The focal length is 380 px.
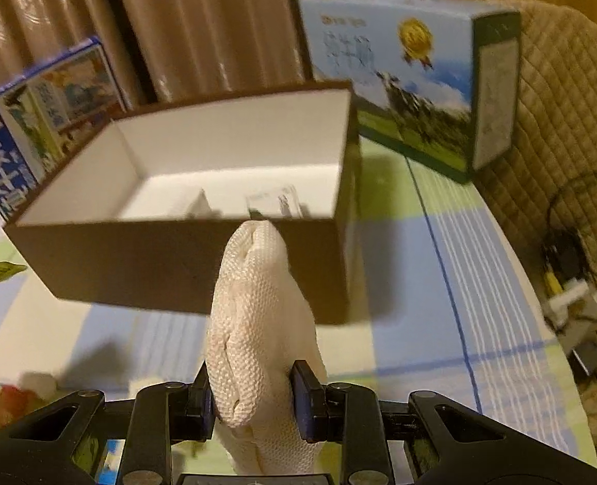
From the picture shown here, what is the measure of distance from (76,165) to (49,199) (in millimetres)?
66

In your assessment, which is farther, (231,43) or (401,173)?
(231,43)

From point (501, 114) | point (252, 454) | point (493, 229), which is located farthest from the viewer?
point (501, 114)

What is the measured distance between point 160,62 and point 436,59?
4.179ft

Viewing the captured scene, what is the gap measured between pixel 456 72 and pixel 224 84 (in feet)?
3.992

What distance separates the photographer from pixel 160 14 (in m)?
1.213

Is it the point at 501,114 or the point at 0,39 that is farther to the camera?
the point at 0,39

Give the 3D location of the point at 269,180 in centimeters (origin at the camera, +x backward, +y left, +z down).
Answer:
(-49.7, 3.7, -8.1)

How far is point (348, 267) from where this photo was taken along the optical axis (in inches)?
12.25

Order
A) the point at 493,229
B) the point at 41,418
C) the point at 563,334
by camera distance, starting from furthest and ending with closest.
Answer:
the point at 563,334 → the point at 493,229 → the point at 41,418

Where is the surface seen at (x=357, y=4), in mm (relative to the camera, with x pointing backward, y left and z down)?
(-403, -79, -289)

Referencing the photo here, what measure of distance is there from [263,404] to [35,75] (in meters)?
0.584

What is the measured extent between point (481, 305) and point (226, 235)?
226 millimetres

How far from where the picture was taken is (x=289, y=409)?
0.378 feet

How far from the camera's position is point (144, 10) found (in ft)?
3.842

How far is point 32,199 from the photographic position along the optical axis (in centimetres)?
36.0

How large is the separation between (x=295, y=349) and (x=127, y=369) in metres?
0.255

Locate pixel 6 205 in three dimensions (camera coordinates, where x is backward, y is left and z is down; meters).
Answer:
(-0.514, 0.486, -0.076)

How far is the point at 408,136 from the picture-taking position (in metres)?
0.469

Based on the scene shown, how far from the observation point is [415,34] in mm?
365

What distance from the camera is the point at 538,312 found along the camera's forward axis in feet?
0.971

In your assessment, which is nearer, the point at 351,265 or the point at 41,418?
the point at 41,418

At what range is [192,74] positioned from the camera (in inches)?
55.43
